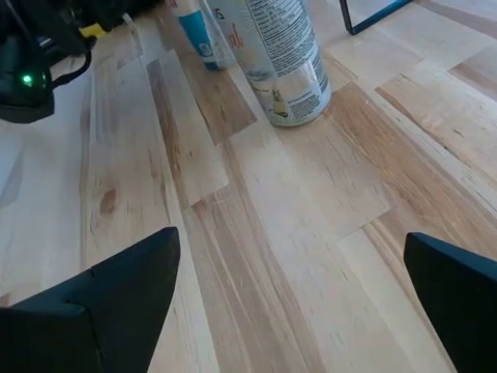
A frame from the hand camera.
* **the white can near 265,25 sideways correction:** 0.5 inches left
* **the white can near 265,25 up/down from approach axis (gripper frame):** 3.0 inches up
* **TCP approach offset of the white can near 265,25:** 5.0 inches
